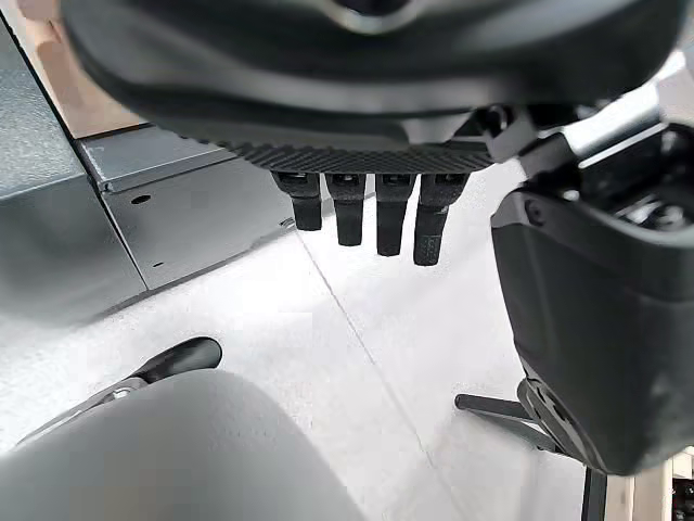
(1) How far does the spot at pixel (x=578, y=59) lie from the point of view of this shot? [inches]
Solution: About 1.9 inches.
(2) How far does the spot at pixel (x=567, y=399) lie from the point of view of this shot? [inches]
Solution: About 3.8 inches.
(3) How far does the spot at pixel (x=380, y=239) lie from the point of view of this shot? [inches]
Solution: About 6.3 inches.
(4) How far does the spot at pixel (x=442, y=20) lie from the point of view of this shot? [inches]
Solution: About 1.8 inches.
